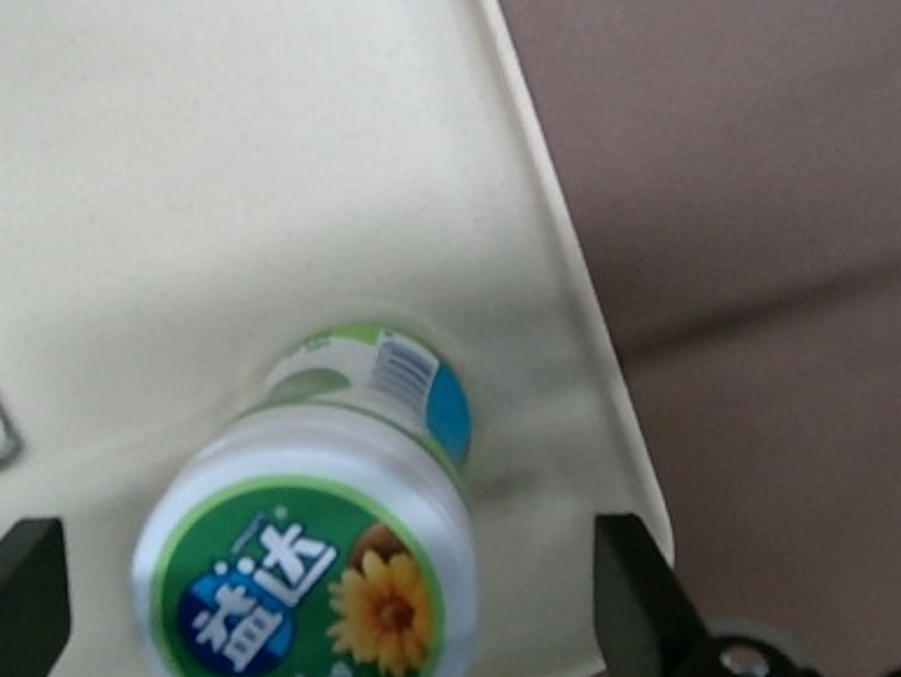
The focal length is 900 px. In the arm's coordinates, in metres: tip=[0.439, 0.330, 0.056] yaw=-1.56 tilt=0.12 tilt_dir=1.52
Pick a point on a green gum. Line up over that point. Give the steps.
Green gum: pixel (318, 591)
Spot straight below the gripper: (339, 525)
Error right in the image ≈ 0.001 m
Error up in the image ≈ -0.002 m
Image right, in the arm's axes = (cos(yaw), sin(yaw)) = (cos(-1.56), sin(-1.56)) = (0.011, -1.000)
Image up, in the arm's axes = (-sin(yaw), cos(yaw)) = (1.000, 0.011)
Move = error right × image right + error up × image up = 0.001 × (0.011, -1.000) + (-0.002) × (1.000, 0.011) = (-0.002, -0.001) m
Goal = tip + move = (0.439, 0.330) + (-0.002, -0.001) = (0.437, 0.329) m
Distance to move = √((-0.002)² + (-0.001)²) = 0.002 m
Lined up already (within 0.02 m)? 0.002 < 0.02, so yes
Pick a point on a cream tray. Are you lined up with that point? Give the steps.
Cream tray: pixel (225, 5)
Spot straight below the gripper: (339, 525)
Error right in the image ≈ -0.035 m
Error up in the image ≈ 0.095 m
Image right, in the arm's axes = (cos(yaw), sin(yaw)) = (cos(-1.56), sin(-1.56)) = (0.011, -1.000)
Image up, in the arm's axes = (-sin(yaw), cos(yaw)) = (1.000, 0.011)
Move = error right × image right + error up × image up = -0.035 × (0.011, -1.000) + 0.095 × (1.000, 0.011) = (0.095, 0.036) m
Goal = tip + move = (0.439, 0.330) + (0.095, 0.036) = (0.534, 0.366) m
Distance to move = √(0.095² + 0.036²) = 0.102 m
Lined up (within 0.02 m)? 0.102 ≥ 0.02, so no
